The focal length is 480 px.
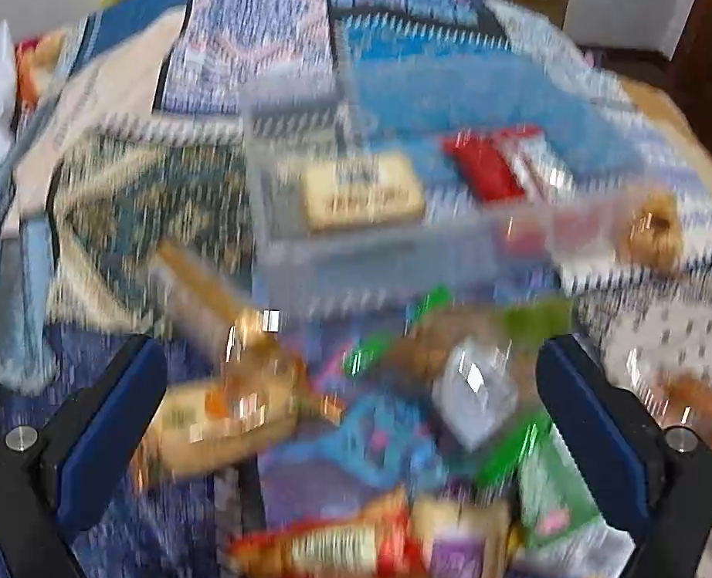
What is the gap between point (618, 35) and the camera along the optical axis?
1646mm

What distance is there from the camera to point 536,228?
259mm

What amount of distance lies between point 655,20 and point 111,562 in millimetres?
2462

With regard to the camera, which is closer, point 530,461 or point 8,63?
point 530,461

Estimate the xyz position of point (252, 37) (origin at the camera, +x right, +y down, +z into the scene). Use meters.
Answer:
(-0.110, -0.260, 0.438)

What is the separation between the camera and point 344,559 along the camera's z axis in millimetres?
164

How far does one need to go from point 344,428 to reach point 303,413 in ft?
0.07

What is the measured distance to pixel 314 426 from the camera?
0.24 m

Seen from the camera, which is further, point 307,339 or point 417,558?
point 307,339

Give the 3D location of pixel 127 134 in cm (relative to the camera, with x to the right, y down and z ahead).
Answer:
(-19.6, -12.4, 35.4)

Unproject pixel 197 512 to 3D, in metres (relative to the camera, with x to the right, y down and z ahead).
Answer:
(-0.077, 0.114, 0.209)

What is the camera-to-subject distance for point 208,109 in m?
0.39

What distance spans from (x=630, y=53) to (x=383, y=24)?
76.98 inches

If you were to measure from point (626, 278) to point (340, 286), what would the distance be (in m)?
0.20

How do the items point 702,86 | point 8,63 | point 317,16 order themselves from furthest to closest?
1. point 702,86
2. point 8,63
3. point 317,16

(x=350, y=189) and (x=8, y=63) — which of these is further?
(x=8, y=63)

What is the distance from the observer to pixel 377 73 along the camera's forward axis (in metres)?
0.33

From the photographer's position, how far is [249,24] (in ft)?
1.45

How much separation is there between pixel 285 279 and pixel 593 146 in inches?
12.52

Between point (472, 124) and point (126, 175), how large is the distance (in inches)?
11.71

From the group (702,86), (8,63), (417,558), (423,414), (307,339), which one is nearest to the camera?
(417,558)

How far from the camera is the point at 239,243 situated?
0.31 metres

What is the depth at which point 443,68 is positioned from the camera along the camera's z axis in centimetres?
32.8
